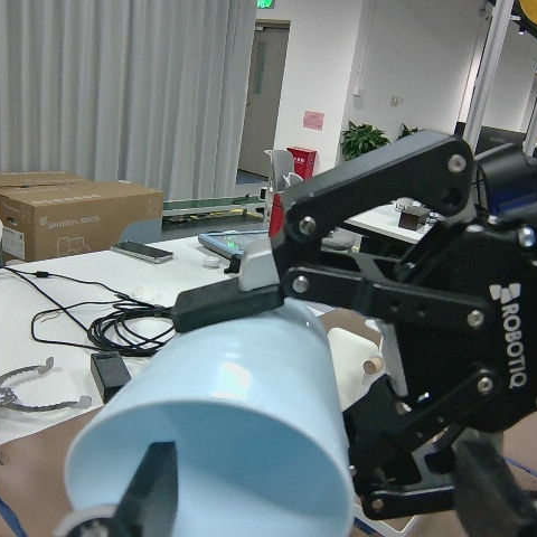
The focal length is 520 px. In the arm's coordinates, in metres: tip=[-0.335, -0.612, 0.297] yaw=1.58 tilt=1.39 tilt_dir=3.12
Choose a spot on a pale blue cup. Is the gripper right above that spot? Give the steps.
Pale blue cup: pixel (241, 392)
Going straight down, the gripper lands at: (322, 456)
Gap right in the picture ~ -0.027 m
Gap up in the picture ~ -0.020 m (as if seen from straight overhead; perspective puts the point's pixel above the landing spot)
Picture right, in the arm's axes = (cos(yaw), sin(yaw)) = (cos(1.58), sin(1.58)) = (-0.009, 1.000)
Picture up, in the arm's axes = (-sin(yaw), cos(yaw)) = (-1.000, -0.009)
Move = gap right * picture right + gap up * picture up = -0.027 * (-0.009, 1.000) + (-0.020) * (-1.000, -0.009) = (0.020, -0.027) m
Goal = tip + move = (-0.335, -0.612) + (0.020, -0.027) = (-0.315, -0.639) m
Distance to move = sqrt(0.020**2 + (-0.027)**2) = 0.034 m
Lined up (within 0.02 m)? 0.034 >= 0.02, so no
